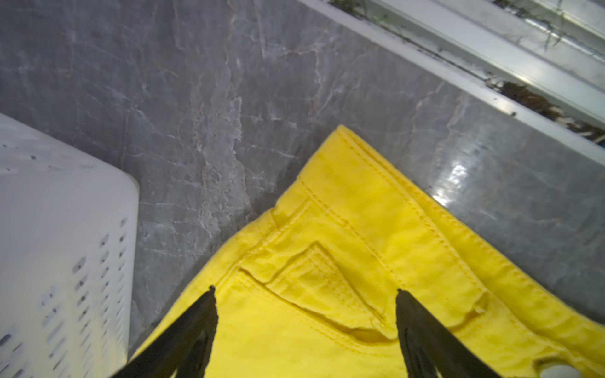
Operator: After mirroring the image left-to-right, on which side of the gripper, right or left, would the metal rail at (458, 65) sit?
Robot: left
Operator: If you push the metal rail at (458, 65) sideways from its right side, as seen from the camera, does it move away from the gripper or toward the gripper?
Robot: toward the gripper
